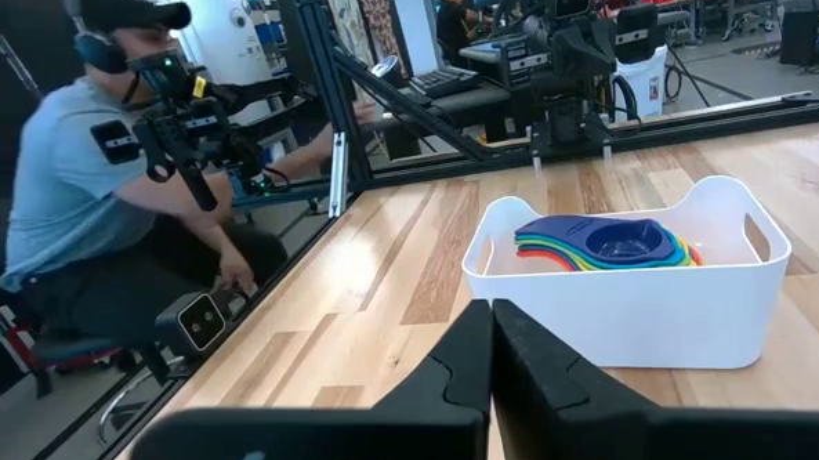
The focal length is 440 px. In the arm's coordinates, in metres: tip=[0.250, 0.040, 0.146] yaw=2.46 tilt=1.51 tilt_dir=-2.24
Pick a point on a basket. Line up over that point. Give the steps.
Basket: at (649, 317)
Spot straight below the gripper: below the image
Gap right in the image ~ 0.093 m
Gap up in the image ~ 0.144 m
Image right, in the arm's axes = (cos(yaw), sin(yaw)) = (cos(2.46), sin(2.46)) = (-0.777, 0.630)
Image up, in the arm's axes = (-sin(yaw), cos(yaw)) = (-0.630, -0.777)
Move = gap right * image right + gap up * image up = 0.093 * (-0.777, 0.630) + 0.144 * (-0.630, -0.777) = (-0.163, -0.053) m
Target = tip + move = (0.250, 0.040) + (-0.163, -0.053) = (0.087, -0.013) m
Distance to move = sqrt((-0.163)**2 + (-0.053)**2) = 0.171 m
Already lined up (within 0.02 m)? 0.171 >= 0.02, so no
